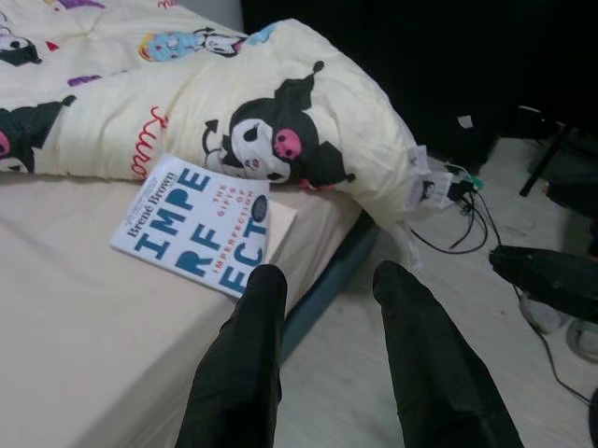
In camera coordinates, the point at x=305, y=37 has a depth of 26.5 inches.
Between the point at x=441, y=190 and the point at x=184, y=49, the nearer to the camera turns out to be the point at x=441, y=190.
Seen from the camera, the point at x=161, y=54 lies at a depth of 30.7 inches.
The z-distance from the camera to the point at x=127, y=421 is 17.3 inches.
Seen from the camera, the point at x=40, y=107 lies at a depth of 22.1 inches.
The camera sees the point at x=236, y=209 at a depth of 21.3 inches.
